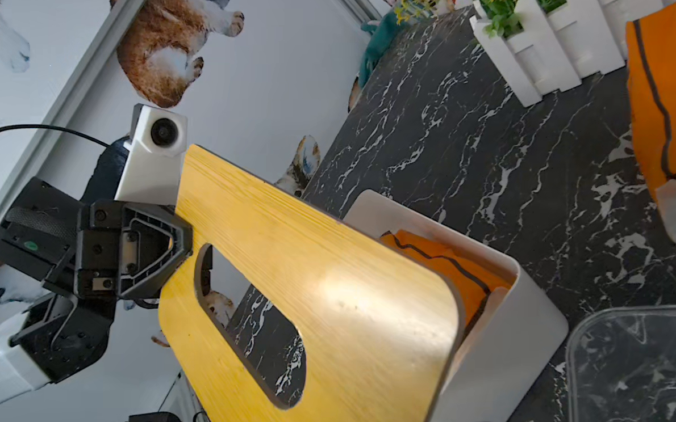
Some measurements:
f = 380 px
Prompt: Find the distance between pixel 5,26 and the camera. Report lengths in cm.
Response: 53.8 cm.

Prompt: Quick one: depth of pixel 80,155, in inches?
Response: 23.9 in.

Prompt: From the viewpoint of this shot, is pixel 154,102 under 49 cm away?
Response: No.

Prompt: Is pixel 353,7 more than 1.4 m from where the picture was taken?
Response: No.

